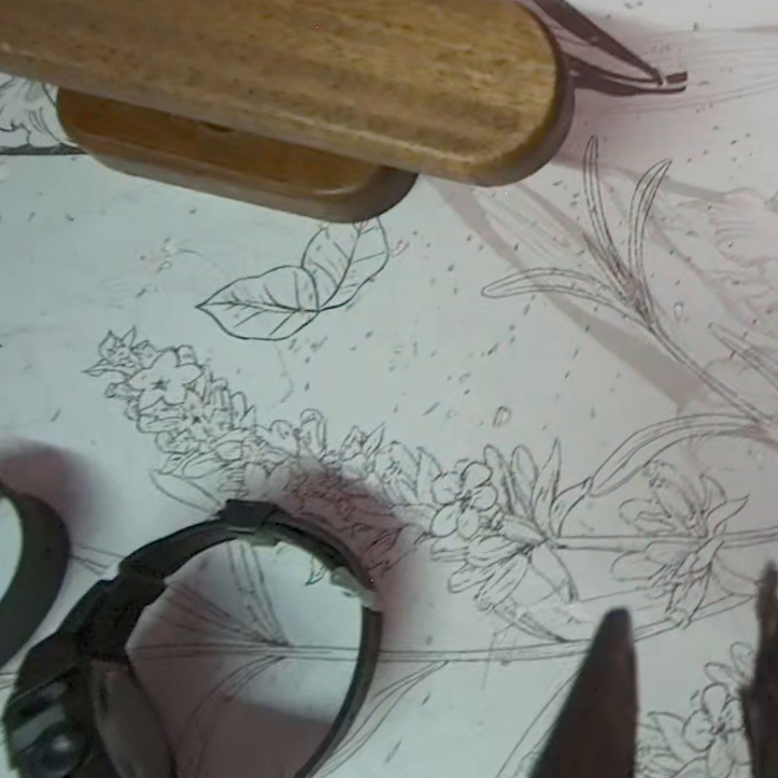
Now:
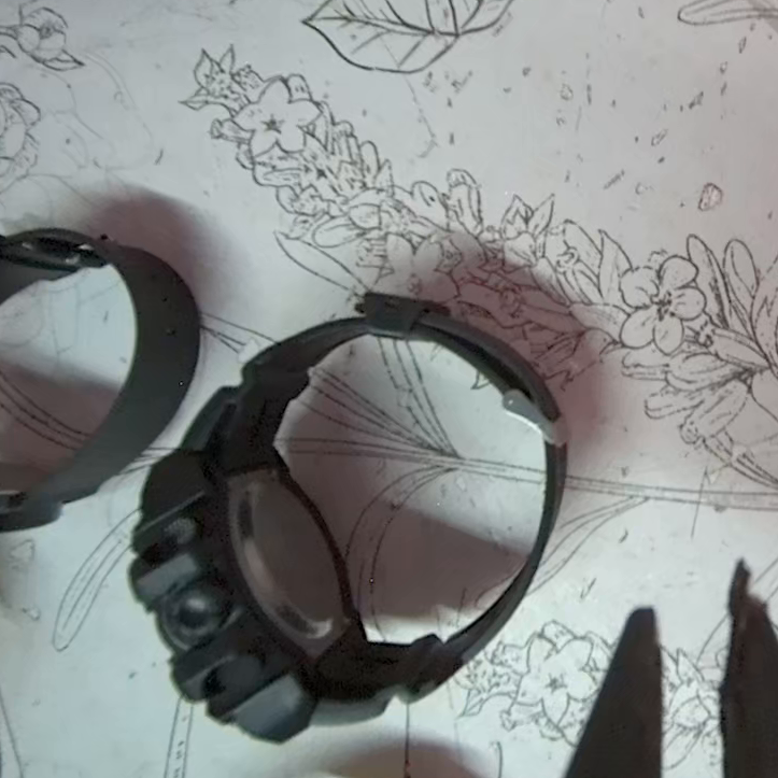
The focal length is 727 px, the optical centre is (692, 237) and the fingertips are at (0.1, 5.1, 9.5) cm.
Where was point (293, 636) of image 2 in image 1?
out of view
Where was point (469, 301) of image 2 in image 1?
[310, 511]
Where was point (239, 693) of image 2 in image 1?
out of view
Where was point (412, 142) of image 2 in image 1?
[275, 391]
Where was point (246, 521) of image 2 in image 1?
[103, 697]
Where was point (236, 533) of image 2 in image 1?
[96, 703]
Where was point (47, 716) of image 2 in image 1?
out of view
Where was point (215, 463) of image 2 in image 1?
[85, 644]
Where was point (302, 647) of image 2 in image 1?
out of view
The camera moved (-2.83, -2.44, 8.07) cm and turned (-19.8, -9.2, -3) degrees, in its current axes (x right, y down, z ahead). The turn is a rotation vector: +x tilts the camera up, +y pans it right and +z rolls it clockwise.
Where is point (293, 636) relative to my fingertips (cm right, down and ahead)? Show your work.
In image 1: out of view, so can't triangulate
Depth ≈ 13.9 cm
Right of the camera ≈ -7.6 cm
Down from the camera ≈ 7.1 cm
From the fingertips = (right, down, depth) - fingertips = (-7.6, 7.1, 13.9) - (0.1, 5.1, 9.5) = (-7.7, 2.0, 4.4) cm
Is that point where the fingertips would close? no
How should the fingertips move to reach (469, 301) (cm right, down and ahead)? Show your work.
In image 1: (310, 511)
Lens distortion: small, but non-square pixels can throw off triangulation
Depth ≈ 17.9 cm
Right of the camera = (x - centre x) * depth / focal length = (469 - 692) * 17.9 / 727 = -5.5 cm
Down from the camera = (y - centre y) * depth / focal length = (301 - 237) * 17.9 / 727 = 1.6 cm
From the fingertips = (right, down, depth) - fingertips = (-5.5, 1.6, 17.9) - (0.1, 5.1, 9.5) = (-5.6, -3.5, 8.4) cm
Is that point where the fingertips would close? no
